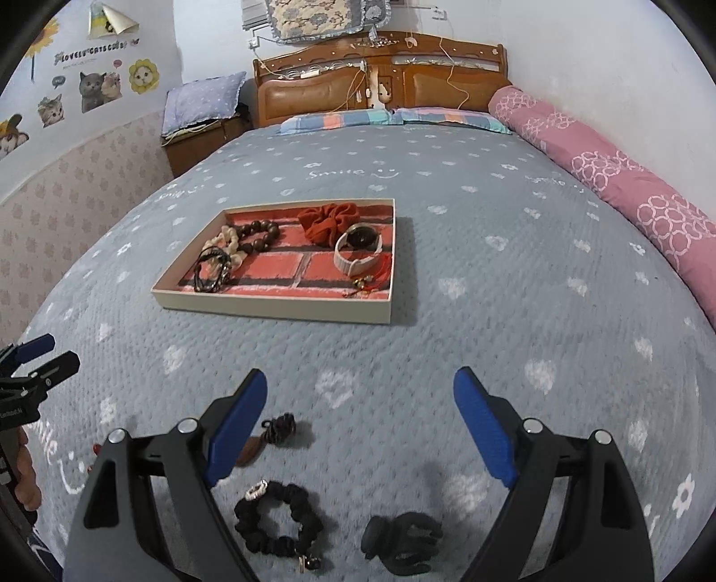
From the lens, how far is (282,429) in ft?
0.631

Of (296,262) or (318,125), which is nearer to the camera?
(296,262)

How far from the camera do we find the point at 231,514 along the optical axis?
5.73 inches

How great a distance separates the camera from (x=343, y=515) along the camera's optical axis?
0.151 meters

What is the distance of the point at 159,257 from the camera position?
0.435m

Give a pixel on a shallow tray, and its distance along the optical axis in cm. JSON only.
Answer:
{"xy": [273, 309], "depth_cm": 28.9}

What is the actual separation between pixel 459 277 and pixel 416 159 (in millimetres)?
557

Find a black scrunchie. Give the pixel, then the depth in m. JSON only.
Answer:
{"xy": [278, 519], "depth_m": 0.146}

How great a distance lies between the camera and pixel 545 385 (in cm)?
20.7

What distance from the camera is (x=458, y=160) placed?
720 millimetres

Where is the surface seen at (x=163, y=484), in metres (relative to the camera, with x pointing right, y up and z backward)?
(-0.176, -0.171, -0.155)

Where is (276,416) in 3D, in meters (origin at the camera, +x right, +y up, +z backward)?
(-0.073, -0.107, -0.218)

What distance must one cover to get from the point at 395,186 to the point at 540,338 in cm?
44.3

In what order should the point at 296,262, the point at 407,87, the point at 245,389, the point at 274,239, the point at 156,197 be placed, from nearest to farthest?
the point at 245,389 → the point at 296,262 → the point at 274,239 → the point at 156,197 → the point at 407,87

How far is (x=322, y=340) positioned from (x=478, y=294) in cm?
18.6

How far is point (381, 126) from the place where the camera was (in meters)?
1.209

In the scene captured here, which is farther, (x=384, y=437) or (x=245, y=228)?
(x=245, y=228)

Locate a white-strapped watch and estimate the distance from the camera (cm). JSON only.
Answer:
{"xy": [358, 251], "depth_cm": 38.3}

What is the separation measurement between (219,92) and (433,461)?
2.150m

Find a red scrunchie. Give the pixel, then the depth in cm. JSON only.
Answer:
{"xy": [329, 220], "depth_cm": 38.4}

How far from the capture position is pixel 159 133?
4.545ft
